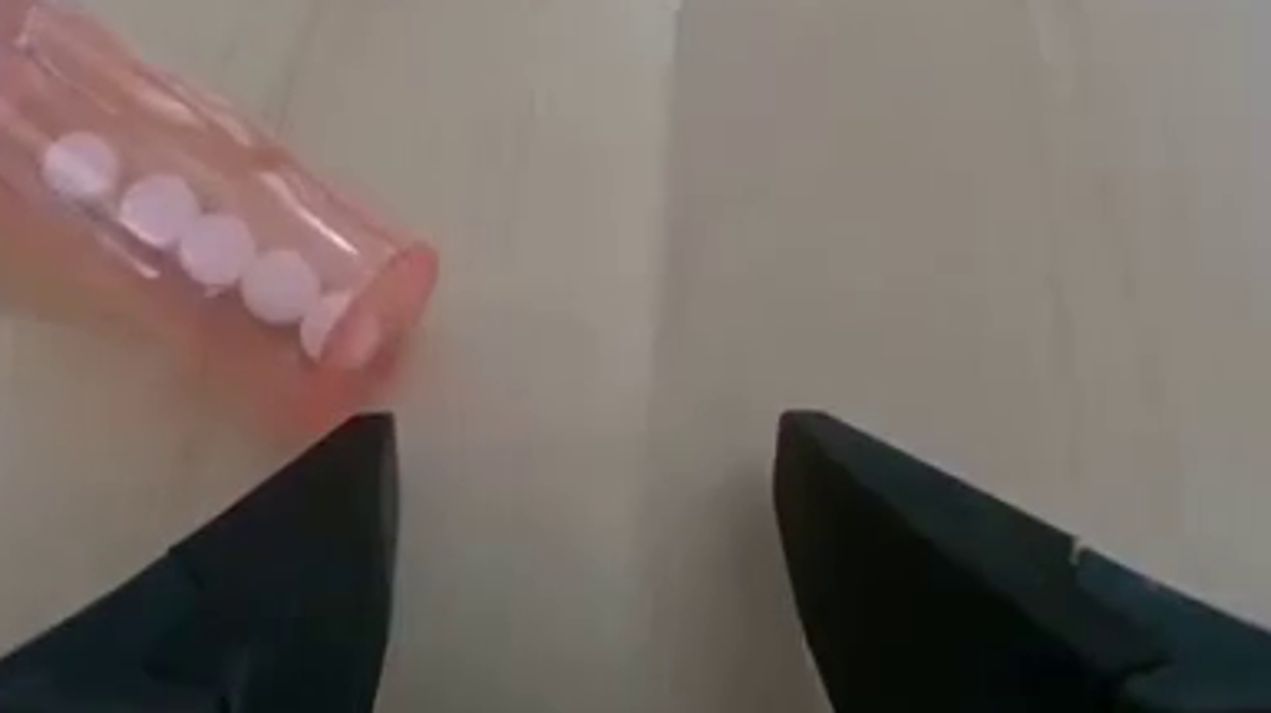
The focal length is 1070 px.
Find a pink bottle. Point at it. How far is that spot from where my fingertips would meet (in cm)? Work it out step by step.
Where the fingertips would meet: pixel (609, 461), depth ~ 10.9 cm
Pink bottle: pixel (103, 166), depth ~ 11.8 cm
Forward = object depth - fingertip depth = 11.8 - 10.9 = 0.9 cm
Right of the fingertips ~ -5.5 cm
Down from the fingertips ~ -3.1 cm
Total distance = sqrt(forward**2 + right**2 + down**2) = sqrt(0.9**2 + (-5.5)**2 + (-3.1)**2) = 6.4 cm
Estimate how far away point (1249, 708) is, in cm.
5.3
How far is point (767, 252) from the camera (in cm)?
13.0
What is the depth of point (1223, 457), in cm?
12.2
